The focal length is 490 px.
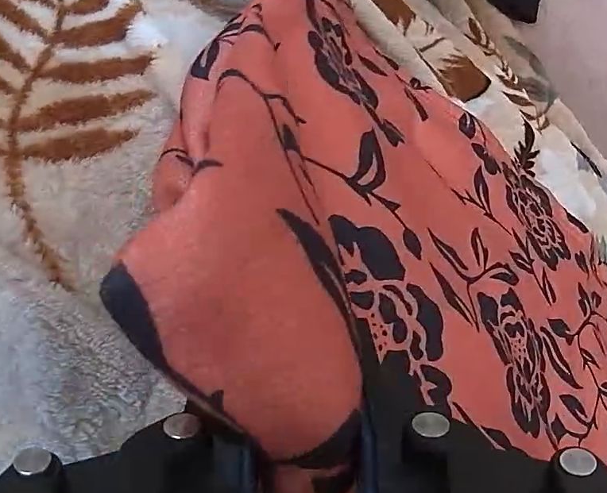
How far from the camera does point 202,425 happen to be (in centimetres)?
8.4

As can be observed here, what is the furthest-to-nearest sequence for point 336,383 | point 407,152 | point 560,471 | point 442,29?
point 442,29 → point 407,152 → point 336,383 → point 560,471

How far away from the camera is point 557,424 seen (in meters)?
0.19

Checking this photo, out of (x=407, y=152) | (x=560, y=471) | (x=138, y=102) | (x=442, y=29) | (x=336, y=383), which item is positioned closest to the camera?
(x=560, y=471)

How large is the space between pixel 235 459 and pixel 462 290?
0.13 metres

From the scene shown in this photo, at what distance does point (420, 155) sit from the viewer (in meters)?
0.22

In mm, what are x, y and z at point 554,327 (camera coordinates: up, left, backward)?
(-46, -136, -239)

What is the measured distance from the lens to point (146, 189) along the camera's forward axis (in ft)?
0.48

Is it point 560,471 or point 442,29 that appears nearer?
point 560,471

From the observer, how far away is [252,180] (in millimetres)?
98

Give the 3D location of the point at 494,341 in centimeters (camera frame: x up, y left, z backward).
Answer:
(-3.9, -7.6, -18.3)

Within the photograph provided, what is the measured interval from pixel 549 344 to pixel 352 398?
7.11 inches

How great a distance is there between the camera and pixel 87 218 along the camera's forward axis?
127 mm

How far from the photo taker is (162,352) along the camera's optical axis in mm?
79

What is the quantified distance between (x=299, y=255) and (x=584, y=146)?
58.6 cm

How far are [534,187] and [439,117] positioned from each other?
0.339 ft

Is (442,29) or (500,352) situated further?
(442,29)

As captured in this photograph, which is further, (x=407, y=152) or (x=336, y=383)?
(x=407, y=152)

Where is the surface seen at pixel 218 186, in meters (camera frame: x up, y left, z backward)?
(0.011, 0.016, -0.091)

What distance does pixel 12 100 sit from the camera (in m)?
0.13

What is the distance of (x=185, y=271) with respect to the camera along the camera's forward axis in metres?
0.08

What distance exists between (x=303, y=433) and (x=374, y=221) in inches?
3.42

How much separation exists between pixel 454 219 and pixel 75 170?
15.7 centimetres
